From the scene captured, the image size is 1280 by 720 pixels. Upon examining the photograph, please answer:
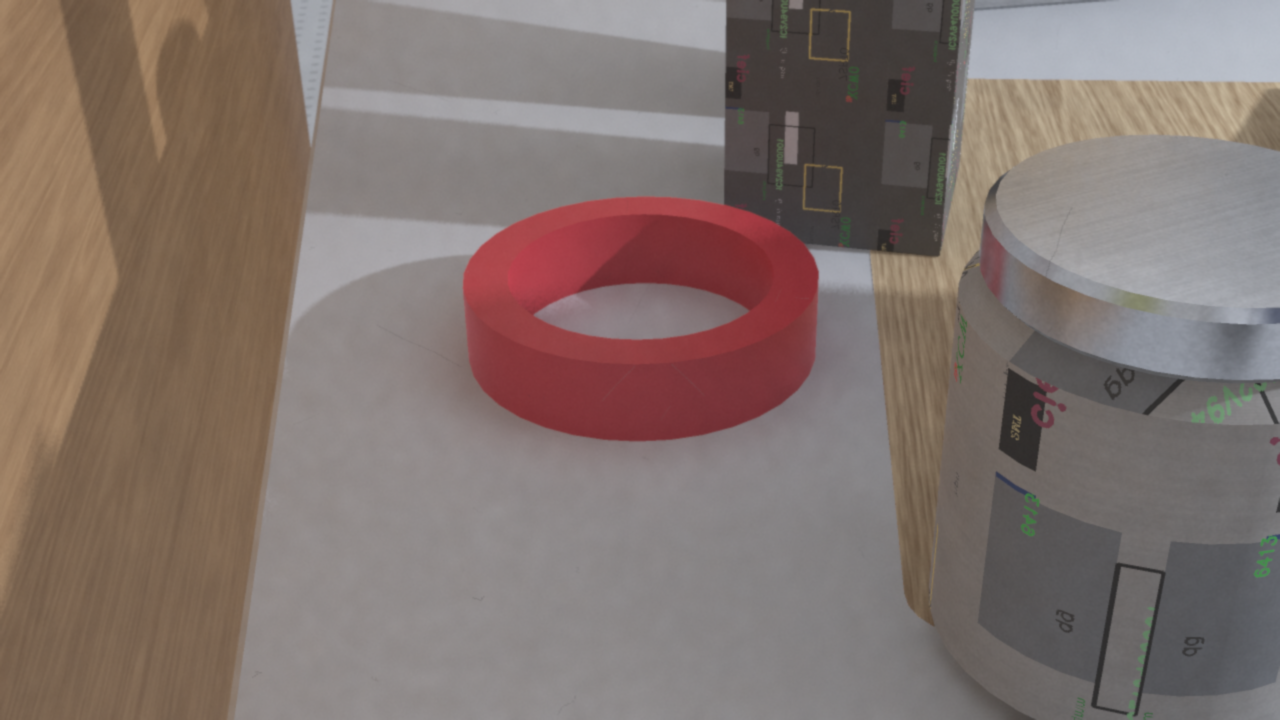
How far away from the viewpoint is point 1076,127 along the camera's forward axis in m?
0.59

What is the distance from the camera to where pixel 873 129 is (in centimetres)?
48.8

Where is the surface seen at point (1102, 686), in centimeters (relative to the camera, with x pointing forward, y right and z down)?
(30.6, 9.0, 6.3)

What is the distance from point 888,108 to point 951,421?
0.19 meters

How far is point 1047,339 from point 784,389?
150mm

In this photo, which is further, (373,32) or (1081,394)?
(373,32)

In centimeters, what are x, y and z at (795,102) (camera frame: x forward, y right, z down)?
(49.0, 4.8, -8.0)

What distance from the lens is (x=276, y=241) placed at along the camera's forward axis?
3.347ft

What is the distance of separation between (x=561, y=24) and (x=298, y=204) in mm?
505

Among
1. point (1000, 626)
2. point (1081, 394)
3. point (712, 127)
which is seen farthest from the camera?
point (712, 127)

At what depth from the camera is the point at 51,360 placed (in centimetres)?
47.7

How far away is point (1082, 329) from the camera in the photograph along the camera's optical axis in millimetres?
277

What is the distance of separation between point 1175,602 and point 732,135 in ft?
0.82

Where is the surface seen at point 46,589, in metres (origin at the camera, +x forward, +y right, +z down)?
(0.454, -0.171, 0.066)

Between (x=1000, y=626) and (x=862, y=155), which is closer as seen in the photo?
(x=1000, y=626)

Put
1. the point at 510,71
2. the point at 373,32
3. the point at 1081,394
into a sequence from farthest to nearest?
1. the point at 373,32
2. the point at 510,71
3. the point at 1081,394

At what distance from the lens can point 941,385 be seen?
1.441 feet

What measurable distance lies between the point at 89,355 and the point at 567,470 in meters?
0.20

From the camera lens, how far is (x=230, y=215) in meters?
0.84

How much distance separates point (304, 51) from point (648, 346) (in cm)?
233.9

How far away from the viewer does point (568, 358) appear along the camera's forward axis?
1.342 ft

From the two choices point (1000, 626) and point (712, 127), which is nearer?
point (1000, 626)

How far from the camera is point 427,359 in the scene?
457mm
